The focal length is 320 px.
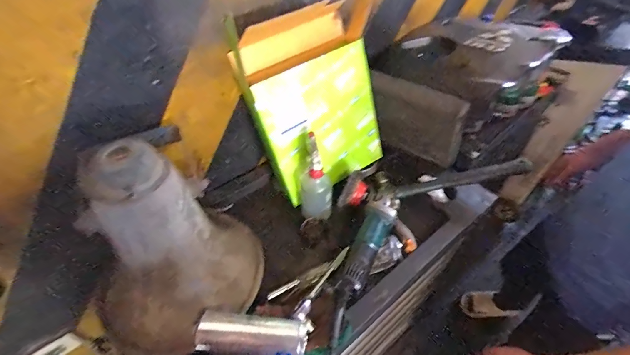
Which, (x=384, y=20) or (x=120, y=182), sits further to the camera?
(x=384, y=20)

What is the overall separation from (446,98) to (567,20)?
1.001 meters

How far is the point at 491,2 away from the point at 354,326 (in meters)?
1.331

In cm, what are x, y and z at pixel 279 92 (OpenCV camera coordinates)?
(-6.9, -16.4, 62.1)

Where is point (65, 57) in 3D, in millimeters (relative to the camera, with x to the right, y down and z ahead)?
(-483, -232, 620)

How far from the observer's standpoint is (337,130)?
738 millimetres

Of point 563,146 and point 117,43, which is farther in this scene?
point 563,146

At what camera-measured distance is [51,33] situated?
1.759 ft

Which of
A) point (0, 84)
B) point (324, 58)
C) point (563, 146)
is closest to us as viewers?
point (0, 84)

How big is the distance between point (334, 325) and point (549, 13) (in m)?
1.498

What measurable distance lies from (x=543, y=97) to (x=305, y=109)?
0.874 metres

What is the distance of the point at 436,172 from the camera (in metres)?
0.806

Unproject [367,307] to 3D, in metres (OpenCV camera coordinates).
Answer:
(0.097, 0.237, 0.586)

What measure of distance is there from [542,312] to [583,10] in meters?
1.236

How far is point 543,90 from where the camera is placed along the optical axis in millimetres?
1048

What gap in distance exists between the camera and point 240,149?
784 mm

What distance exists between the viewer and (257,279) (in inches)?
24.54

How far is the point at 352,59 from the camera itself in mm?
674

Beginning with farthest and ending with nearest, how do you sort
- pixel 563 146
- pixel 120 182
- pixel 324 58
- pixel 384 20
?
pixel 563 146 → pixel 384 20 → pixel 324 58 → pixel 120 182

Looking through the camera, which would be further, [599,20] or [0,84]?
[599,20]

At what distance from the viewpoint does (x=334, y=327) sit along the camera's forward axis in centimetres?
54.6

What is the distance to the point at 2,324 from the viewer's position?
26.02 inches
